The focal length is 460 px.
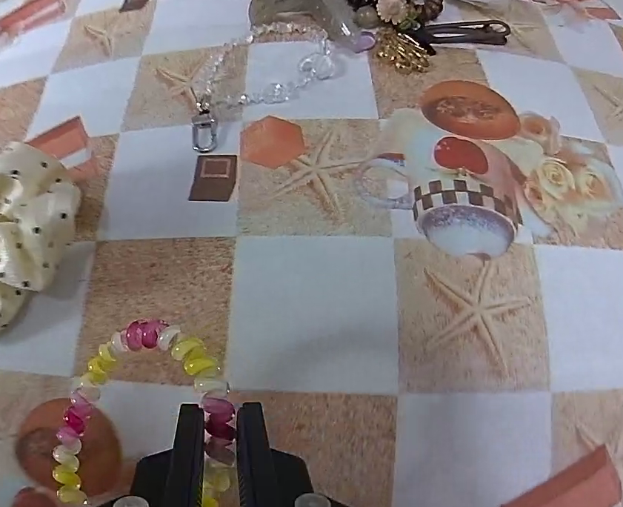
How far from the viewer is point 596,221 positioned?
0.19 m

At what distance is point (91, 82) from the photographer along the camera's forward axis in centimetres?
24.2

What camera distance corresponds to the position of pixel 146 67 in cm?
24.3

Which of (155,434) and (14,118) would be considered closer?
(155,434)

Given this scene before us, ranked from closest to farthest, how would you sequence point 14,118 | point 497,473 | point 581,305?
1. point 497,473
2. point 581,305
3. point 14,118

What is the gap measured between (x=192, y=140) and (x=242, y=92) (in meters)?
0.04

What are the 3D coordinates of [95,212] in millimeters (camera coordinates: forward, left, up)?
(201, 102, 22)

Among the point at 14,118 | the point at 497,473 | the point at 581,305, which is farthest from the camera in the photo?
the point at 14,118

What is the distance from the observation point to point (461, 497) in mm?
147

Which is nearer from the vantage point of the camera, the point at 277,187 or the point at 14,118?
the point at 277,187

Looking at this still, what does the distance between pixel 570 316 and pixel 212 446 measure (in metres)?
0.16

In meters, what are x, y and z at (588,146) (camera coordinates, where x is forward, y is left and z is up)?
(0.213, -0.155, 0.061)

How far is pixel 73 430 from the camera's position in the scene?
12.6 centimetres

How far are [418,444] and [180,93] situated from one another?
0.21 m

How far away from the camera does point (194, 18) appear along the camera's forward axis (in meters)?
0.26

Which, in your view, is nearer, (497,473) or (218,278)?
(497,473)

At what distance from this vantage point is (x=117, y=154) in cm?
21.5

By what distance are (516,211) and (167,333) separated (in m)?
0.16

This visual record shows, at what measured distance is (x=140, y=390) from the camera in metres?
0.17

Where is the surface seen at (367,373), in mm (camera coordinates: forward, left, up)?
(168, -22, -45)

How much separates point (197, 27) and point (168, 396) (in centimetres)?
21.9

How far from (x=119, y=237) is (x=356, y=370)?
12.0cm

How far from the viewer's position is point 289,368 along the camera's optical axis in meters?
0.17
